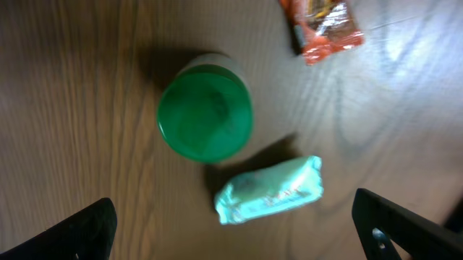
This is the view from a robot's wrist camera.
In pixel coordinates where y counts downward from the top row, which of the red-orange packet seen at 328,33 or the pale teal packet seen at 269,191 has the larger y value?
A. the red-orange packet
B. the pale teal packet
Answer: B
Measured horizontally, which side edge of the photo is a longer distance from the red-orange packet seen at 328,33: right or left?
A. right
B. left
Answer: B
